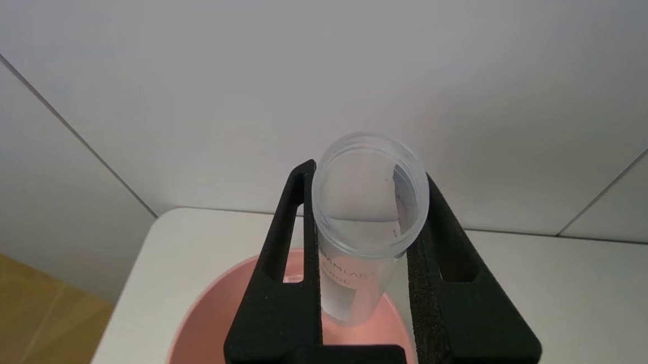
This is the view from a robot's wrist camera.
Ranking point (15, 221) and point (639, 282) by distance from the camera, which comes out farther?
Point (15, 221).
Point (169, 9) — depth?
17.9cm.
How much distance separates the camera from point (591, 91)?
18.8cm.
